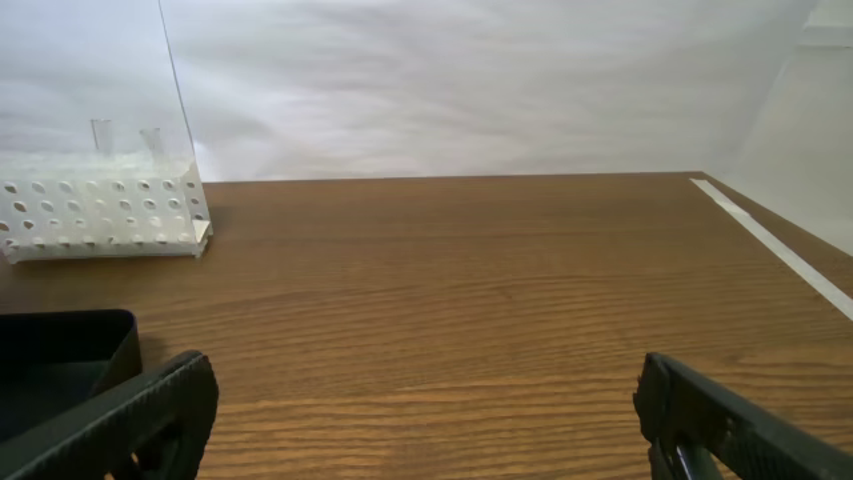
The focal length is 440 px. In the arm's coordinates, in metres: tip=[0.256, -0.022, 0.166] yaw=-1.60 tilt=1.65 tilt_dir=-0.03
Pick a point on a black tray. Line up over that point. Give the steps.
Black tray: pixel (69, 351)
Spot straight below the gripper: below the image
Error right in the image ≈ -0.263 m
Error up in the image ≈ 0.144 m
Image right, in the arm's axes = (cos(yaw), sin(yaw)) = (cos(-1.60), sin(-1.60)) = (-0.029, -1.000)
Image up, in the arm's axes = (-sin(yaw), cos(yaw)) = (1.000, -0.029)
Move = error right × image right + error up × image up = -0.263 × (-0.029, -1.000) + 0.144 × (1.000, -0.029) = (0.152, 0.259) m
Target = tip + move = (0.256, -0.022) + (0.152, 0.259) = (0.408, 0.237) m
Length of the move = √(0.152² + 0.259²) = 0.300 m
Already lined up (within 0.02 m)? 0.300 ≥ 0.02, so no
